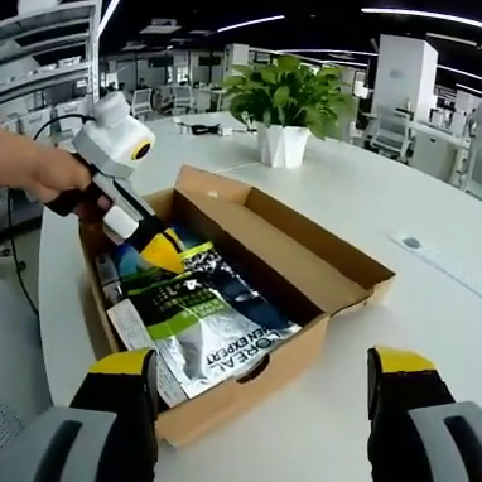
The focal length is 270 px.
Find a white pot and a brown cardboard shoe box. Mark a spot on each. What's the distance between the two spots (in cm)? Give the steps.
White pot: pixel (280, 144), depth ≈ 70.9 cm
Brown cardboard shoe box: pixel (300, 289), depth ≈ 22.4 cm
Gap across the image ≈ 30.1 cm
Depth gap = 70.9 - 22.4 = 48.5 cm
Distance = √(gap across the image² + depth gap²) = √(30.1² + 48.5²) = 57.1 cm
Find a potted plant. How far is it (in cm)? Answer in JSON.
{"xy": [294, 101], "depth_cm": 63.1}
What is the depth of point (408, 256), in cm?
42.3
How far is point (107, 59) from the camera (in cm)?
473.5
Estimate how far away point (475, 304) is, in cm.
31.8
